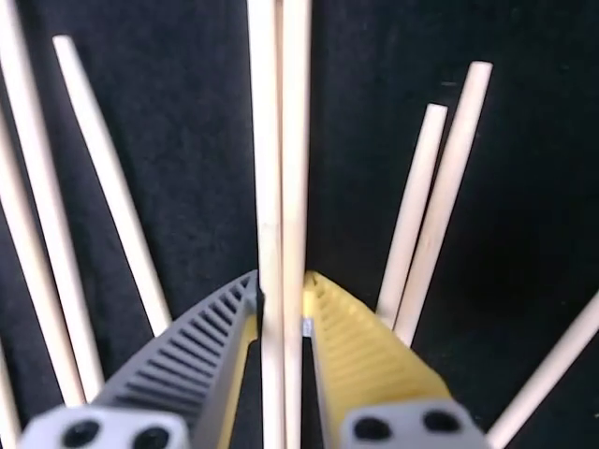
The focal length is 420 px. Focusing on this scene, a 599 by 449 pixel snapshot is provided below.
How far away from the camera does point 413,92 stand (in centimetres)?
11.7

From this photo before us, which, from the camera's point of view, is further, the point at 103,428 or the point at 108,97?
the point at 108,97

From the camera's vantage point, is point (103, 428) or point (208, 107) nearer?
point (103, 428)

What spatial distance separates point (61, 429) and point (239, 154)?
0.270 feet

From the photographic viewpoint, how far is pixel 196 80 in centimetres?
11.9

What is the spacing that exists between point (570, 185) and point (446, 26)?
6.1 cm

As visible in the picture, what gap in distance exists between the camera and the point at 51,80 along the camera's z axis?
12.0cm

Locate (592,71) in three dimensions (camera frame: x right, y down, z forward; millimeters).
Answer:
(82, -39, 114)

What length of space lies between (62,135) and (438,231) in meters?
0.117

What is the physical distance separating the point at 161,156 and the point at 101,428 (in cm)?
7.9

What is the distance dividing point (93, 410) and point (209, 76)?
0.086 metres

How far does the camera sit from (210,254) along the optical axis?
142 mm

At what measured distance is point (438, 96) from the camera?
0.386 feet

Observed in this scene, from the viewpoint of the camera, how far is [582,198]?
0.129m

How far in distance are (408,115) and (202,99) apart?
5.8 centimetres

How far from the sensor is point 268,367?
0.139 metres

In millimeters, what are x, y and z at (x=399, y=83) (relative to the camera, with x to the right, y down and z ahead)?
(30, -37, 117)

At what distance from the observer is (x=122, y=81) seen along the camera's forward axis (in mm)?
119

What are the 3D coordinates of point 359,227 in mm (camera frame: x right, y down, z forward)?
(23, 3, 135)

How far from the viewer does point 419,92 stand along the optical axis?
0.117 m
